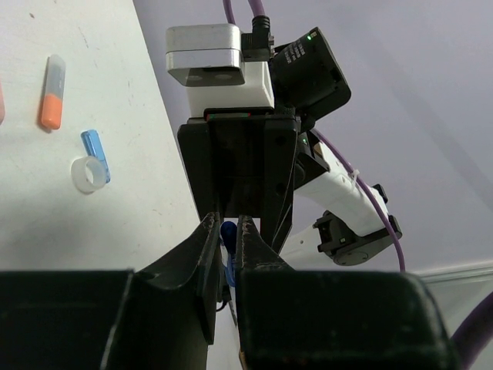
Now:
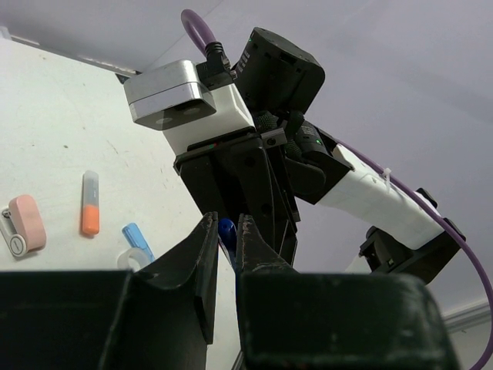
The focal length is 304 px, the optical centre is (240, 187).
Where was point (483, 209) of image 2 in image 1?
[400, 208]
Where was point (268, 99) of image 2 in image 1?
moved
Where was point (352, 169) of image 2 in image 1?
moved
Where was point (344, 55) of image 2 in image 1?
[341, 32]
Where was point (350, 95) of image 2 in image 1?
hidden
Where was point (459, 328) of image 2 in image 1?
hidden
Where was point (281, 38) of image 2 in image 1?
moved
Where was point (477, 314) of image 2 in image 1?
hidden
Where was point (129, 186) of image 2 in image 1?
[94, 89]
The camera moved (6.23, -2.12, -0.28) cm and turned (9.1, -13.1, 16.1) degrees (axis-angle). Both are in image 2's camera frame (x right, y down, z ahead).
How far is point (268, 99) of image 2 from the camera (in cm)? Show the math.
Same point in image 1: it moved, so can't triangulate
Depth ≈ 25.0 cm
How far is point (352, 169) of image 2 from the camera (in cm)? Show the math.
Same point in image 1: it moved, so can't triangulate
Depth ≈ 31.1 cm
